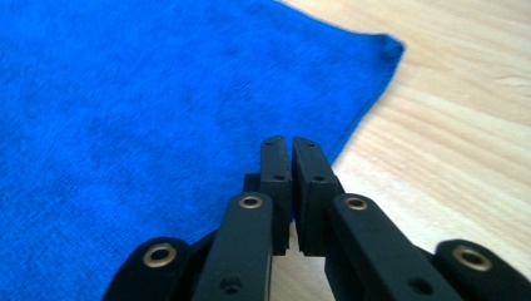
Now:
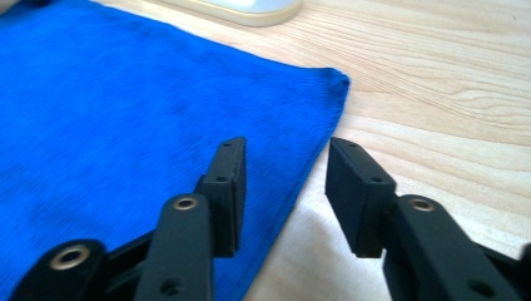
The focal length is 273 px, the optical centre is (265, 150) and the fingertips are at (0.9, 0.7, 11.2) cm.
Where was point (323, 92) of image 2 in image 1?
[374, 57]
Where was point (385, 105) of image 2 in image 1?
[430, 79]
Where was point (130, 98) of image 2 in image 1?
[182, 37]
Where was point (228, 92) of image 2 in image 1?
[279, 44]
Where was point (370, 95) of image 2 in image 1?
[416, 68]
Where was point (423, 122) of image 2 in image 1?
[467, 100]
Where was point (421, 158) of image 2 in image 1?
[461, 132]
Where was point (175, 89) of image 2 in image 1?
[228, 34]
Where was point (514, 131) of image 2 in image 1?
out of view
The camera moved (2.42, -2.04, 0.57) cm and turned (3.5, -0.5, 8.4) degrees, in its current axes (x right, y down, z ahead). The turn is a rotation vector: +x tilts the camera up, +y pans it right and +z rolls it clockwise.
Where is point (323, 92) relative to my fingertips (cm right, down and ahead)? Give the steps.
Match in image 1: (374, 57)
Lens distortion: small
Corrected for the turn = (374, 57) rotated by (-3.5, 0.5, -8.4) degrees = (361, 60)
Parallax in x = 361 - 323 = 38 px
Pixels from centre = 361 - 265 = 96 px
Depth = (focal length * move right - pixels from centre * move ahead) / parallax = (273 * 2.42 - 96 * 0.57) / 38 = (660.66 - 54.72) / 38 = 605.94 / 38 = 15.9 cm
Right of the camera = (x - centre x) * depth / focal length = (323 - 265) * 15.9 / 273 = 3.4 cm
Down from the camera = (y - centre y) * depth / focal length = (92 - 150) * 15.9 / 273 = -3.4 cm
From the fingertips = (right, down, depth) - fingertips = (3.4, -3.4, 15.9) - (0.9, 0.7, 11.2) = (2.5, -4.1, 4.7) cm
Between the fingers? no
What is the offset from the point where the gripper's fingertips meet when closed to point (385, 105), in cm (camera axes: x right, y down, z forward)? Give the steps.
Match in image 1: (430, 79)
Lens distortion: small
Corrected for the turn = (430, 79) rotated by (-3.5, 0.5, -8.4) degrees = (420, 73)
Parallax in x = 420 - 385 = 35 px
Pixels from centre = 420 - 265 = 155 px
Depth = (focal length * move right - pixels from centre * move ahead) / parallax = (273 * 2.42 - 155 * 0.57) / 35 = (660.66 - 88.35) / 35 = 572.31 / 35 = 16.4 cm
Right of the camera = (x - centre x) * depth / focal length = (385 - 265) * 16.4 / 273 = 7.2 cm
Down from the camera = (y - centre y) * depth / focal length = (105 - 150) * 16.4 / 273 = -2.7 cm
From the fingertips = (right, down, depth) - fingertips = (7.2, -2.7, 16.4) - (0.9, 0.7, 11.2) = (6.3, -3.4, 5.2) cm
Between the fingers? no
